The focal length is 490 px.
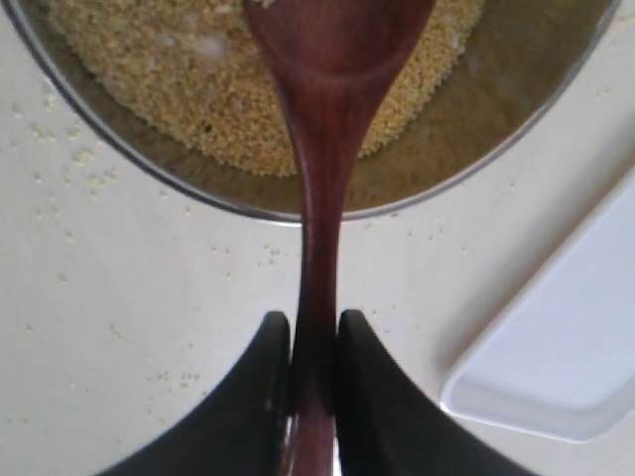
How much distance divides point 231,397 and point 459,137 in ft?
0.320

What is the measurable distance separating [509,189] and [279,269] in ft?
0.380

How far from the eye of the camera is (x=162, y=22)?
110 millimetres

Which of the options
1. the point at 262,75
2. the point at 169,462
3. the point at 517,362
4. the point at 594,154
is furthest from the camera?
the point at 517,362

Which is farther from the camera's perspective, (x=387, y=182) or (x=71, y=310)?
(x=71, y=310)

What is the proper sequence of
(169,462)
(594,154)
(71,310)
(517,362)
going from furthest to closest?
(517,362)
(594,154)
(71,310)
(169,462)

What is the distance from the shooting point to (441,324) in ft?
0.900

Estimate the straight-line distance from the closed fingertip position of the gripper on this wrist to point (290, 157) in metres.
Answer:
0.053

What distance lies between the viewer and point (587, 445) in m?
0.410

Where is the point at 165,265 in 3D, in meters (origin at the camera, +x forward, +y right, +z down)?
(0.203, -0.062, 0.020)

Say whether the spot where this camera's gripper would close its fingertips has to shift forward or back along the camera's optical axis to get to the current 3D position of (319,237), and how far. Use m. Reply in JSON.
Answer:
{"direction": "back", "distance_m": 0.019}

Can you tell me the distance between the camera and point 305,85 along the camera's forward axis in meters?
0.097

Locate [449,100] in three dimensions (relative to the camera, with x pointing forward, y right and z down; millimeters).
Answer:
(148, 41, -35)

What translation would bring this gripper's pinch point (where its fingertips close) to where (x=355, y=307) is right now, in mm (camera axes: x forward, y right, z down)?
(129, 21, 14)

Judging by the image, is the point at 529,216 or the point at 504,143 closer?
the point at 504,143

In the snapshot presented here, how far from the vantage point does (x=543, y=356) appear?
12.46 inches

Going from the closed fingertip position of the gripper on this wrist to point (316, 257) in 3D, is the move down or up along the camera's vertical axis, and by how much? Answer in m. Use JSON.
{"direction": "up", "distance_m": 0.024}

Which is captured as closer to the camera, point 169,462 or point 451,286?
point 169,462

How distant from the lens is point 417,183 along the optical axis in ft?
0.452

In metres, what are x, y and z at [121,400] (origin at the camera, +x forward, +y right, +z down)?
(0.238, -0.093, 0.088)

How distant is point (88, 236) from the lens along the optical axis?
7.36 inches

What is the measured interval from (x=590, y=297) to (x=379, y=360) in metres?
0.258

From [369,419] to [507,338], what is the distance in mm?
250

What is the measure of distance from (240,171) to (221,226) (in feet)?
0.236

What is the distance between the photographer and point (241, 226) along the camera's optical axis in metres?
0.204

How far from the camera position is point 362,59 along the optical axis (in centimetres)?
9.9
